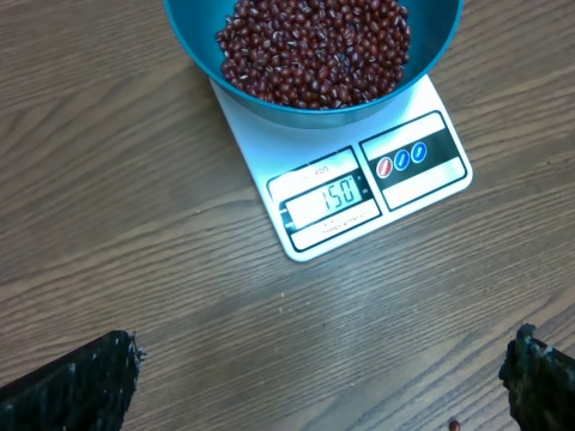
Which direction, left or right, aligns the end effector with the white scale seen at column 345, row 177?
right
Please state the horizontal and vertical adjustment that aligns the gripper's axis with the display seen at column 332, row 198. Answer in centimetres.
right: 0.4 centimeters, down: 3.9 centimeters
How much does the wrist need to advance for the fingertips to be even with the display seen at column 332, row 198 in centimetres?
18.6 centimeters
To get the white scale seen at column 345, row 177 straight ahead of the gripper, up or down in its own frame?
down
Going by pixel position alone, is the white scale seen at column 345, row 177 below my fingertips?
no
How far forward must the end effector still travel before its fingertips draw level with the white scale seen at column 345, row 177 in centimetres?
19.4 centimeters
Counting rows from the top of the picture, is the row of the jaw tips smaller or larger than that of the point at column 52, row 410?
smaller
